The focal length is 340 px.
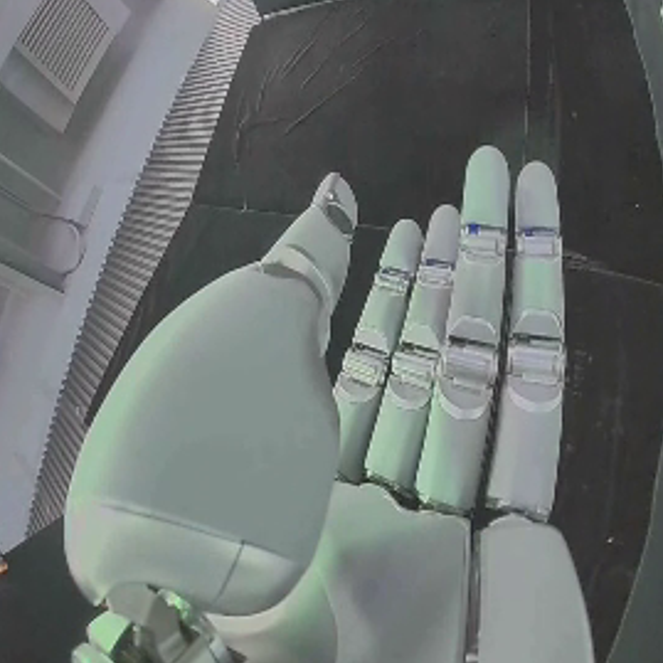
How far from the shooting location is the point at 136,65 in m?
1.515

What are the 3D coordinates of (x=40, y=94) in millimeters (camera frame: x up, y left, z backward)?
(1019, 1589, -1188)

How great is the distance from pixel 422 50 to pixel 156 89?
1394mm

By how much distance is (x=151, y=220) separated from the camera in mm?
1177

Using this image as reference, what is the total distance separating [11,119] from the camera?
108.7 cm

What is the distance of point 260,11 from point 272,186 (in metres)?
0.755

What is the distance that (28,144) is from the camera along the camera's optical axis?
121.7 centimetres

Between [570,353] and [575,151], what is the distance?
1.223 feet

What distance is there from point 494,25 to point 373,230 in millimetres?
635

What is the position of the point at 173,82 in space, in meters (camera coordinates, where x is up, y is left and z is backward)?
(1.001, 0.783, -1.360)

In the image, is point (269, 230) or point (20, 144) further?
point (20, 144)

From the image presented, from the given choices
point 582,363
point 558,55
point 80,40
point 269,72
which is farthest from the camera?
point 80,40

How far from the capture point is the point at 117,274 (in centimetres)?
121.4

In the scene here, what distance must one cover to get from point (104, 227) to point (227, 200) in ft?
2.730

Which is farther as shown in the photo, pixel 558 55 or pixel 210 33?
pixel 210 33

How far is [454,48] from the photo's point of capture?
0.780 m

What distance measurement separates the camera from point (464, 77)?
2.468 feet

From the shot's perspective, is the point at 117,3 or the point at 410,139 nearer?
the point at 410,139

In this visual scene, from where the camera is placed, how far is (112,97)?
58.77 inches

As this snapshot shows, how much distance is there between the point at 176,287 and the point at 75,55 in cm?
151.8

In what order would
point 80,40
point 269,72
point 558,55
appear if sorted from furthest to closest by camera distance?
point 80,40 > point 269,72 > point 558,55

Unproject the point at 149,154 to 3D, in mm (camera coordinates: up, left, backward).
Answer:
(655, 843, -1305)

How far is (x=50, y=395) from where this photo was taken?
123.2 centimetres
